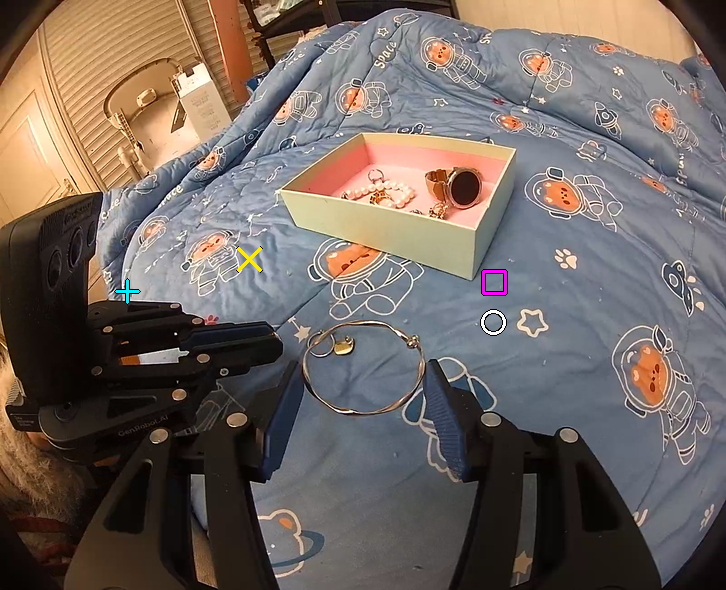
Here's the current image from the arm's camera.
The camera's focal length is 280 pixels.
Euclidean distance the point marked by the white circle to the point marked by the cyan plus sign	49.2 cm
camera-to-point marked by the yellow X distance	26.9 cm
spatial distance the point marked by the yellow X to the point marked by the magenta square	22.8 cm
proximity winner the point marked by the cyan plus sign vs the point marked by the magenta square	the point marked by the magenta square
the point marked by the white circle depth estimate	16.2 cm
